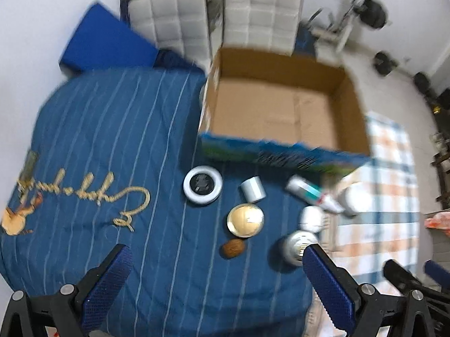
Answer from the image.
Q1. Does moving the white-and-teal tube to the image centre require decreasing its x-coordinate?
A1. yes

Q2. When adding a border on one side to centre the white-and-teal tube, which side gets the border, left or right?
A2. right

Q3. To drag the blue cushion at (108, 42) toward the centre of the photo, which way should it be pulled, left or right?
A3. right

